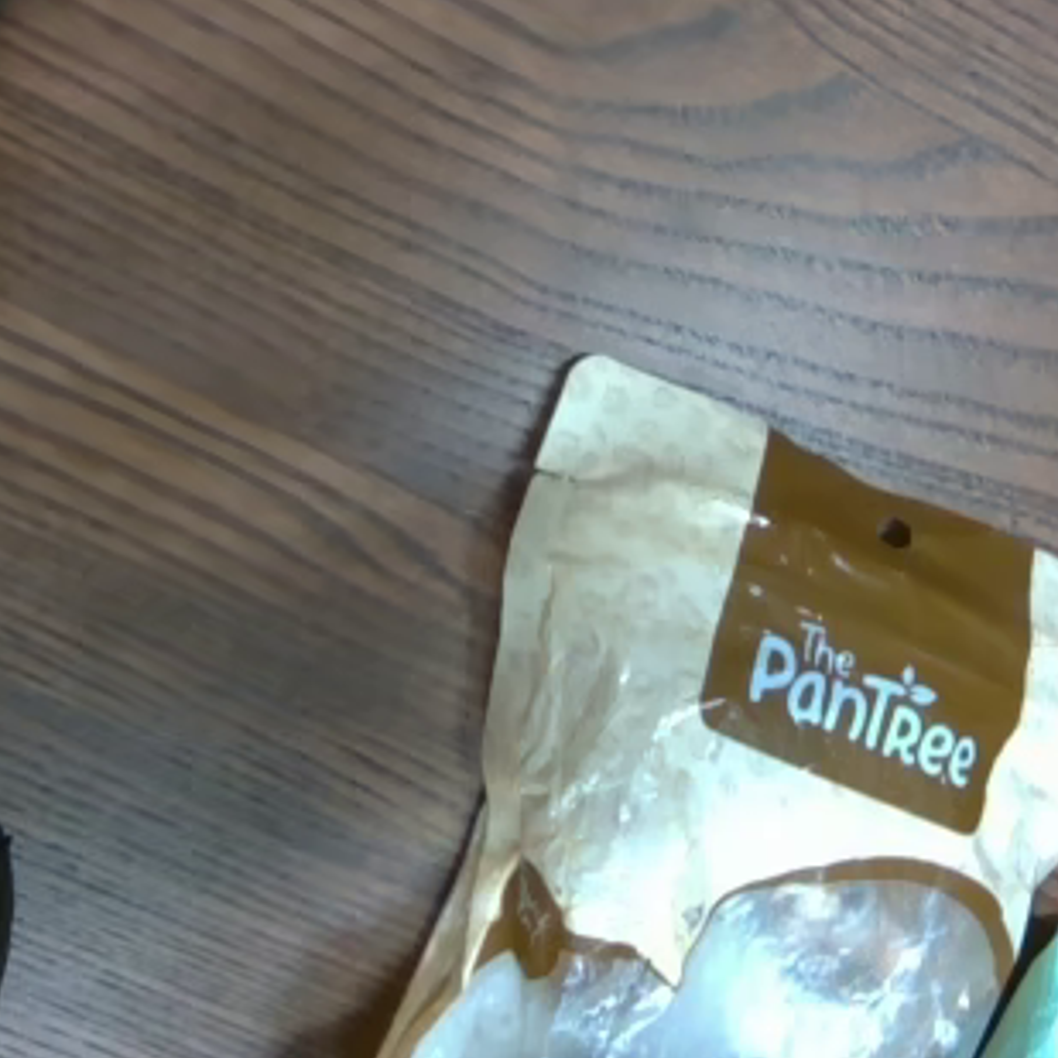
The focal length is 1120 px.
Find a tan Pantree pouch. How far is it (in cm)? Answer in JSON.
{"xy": [830, 693], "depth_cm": 21.4}
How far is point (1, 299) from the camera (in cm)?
22.4
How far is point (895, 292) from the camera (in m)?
0.241
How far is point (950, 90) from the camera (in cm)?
23.9
